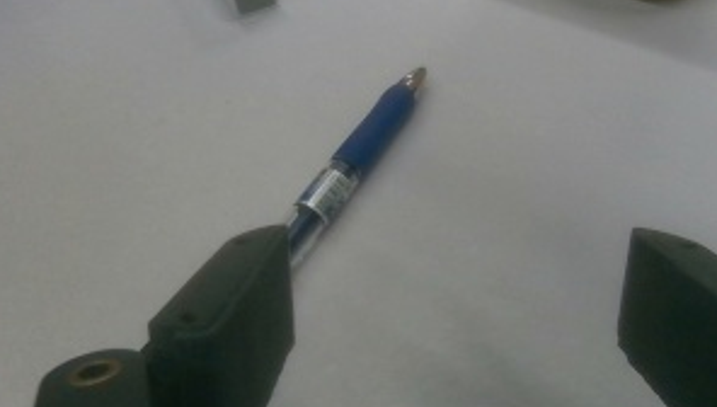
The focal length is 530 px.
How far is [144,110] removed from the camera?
8.14 inches

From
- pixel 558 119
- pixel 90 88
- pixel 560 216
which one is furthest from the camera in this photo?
pixel 90 88

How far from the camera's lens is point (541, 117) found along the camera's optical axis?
0.184 metres

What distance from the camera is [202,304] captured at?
0.072 metres

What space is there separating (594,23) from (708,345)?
0.591 feet

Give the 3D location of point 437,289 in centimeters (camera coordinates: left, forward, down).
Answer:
(-2.2, 14.6, 2.4)

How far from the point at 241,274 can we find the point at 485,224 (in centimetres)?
9.7

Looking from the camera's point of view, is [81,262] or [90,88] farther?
[90,88]

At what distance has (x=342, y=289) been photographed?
15.0cm

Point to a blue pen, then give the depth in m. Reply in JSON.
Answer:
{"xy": [364, 151], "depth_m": 0.169}

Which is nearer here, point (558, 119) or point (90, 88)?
point (558, 119)

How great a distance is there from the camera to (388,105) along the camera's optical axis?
0.181 metres

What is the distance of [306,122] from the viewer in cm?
19.4

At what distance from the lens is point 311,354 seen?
0.138 meters

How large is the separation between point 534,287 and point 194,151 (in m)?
0.123

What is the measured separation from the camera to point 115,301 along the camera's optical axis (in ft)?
0.510

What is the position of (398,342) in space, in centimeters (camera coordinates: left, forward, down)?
(-1.1, 13.8, 3.7)

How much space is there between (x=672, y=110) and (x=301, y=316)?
0.482 feet
